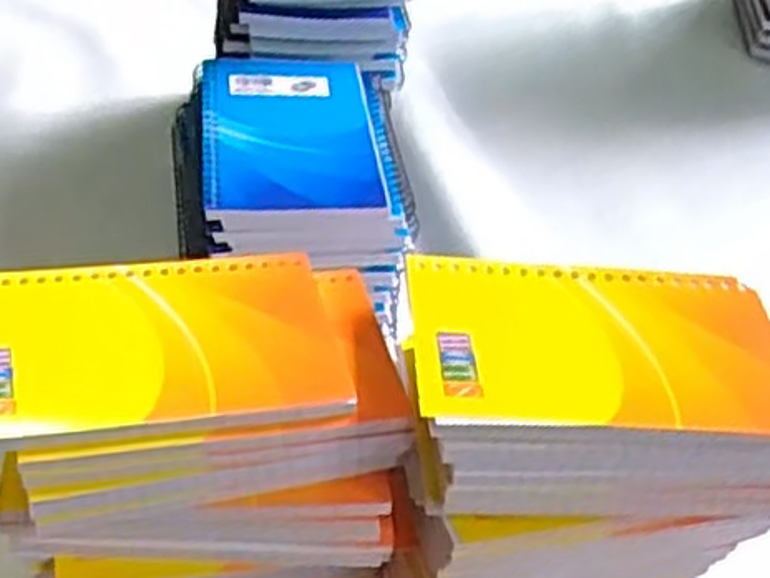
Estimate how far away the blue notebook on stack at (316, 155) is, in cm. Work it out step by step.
Endpoints: (201, 171), (397, 172)
Physical size ≈ 9.4 cm
Size in pixels = √((397 - 201)² + (172 - 171)²) = 196 px
Focal length ≈ 1070 px
Depth = focal length × physical size / size in pixels = 1070 × 9.4 / 196 = 51.3 cm
